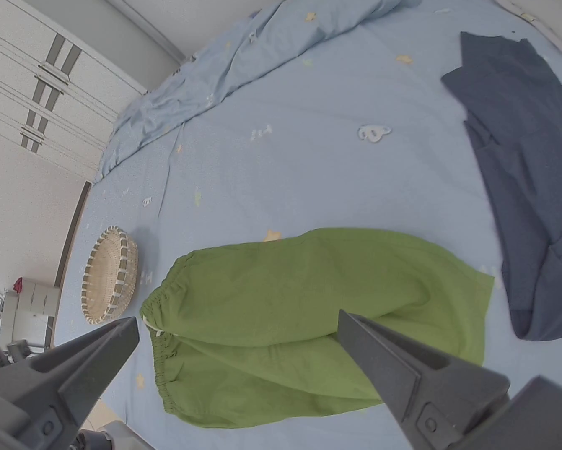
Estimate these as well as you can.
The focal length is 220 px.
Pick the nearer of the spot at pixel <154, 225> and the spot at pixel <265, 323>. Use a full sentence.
In the depth comparison of the spot at pixel <154, 225> and the spot at pixel <265, 323>, the closer one is the spot at pixel <265, 323>.
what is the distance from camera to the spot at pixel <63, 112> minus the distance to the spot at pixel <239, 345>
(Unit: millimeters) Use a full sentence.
Along the optical axis, the spot at pixel <63, 112> lies beyond the spot at pixel <239, 345> by 672 mm.
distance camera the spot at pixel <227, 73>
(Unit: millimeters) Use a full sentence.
Along the camera's viewing axis, the spot at pixel <227, 73> is 535 mm out.
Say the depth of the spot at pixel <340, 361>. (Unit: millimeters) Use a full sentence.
Measured from the camera, the spot at pixel <340, 361> is 195 mm away.
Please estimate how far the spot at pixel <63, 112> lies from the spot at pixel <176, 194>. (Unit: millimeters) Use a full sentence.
Taking depth into account, the spot at pixel <63, 112> and the spot at pixel <176, 194> are 1509 mm apart.
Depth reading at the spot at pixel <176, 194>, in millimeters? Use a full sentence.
The camera is separated from the spot at pixel <176, 194> by 503 mm.
